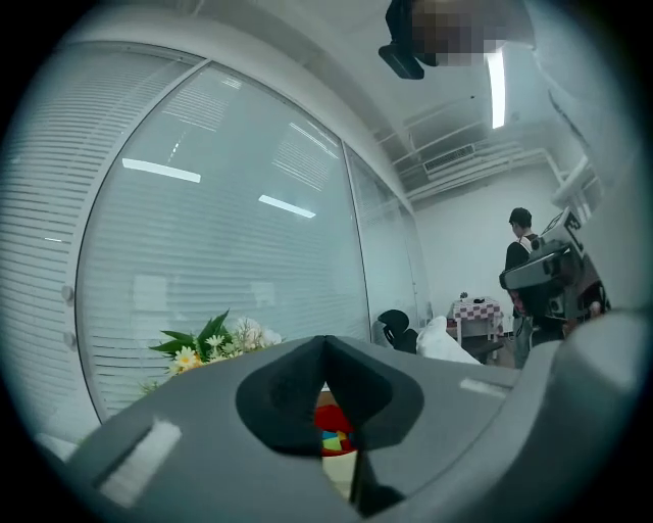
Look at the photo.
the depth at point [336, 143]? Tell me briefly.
About 99.3 centimeters.
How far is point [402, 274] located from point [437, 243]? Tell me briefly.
Around 162.3 centimeters, point to point.
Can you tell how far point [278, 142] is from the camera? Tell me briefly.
58.4 centimeters or so.
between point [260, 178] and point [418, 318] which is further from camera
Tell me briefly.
Point [418, 318], it's more distant.
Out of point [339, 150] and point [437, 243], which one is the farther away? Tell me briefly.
Point [437, 243].
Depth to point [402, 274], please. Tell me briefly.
I'd estimate 134.2 centimeters.
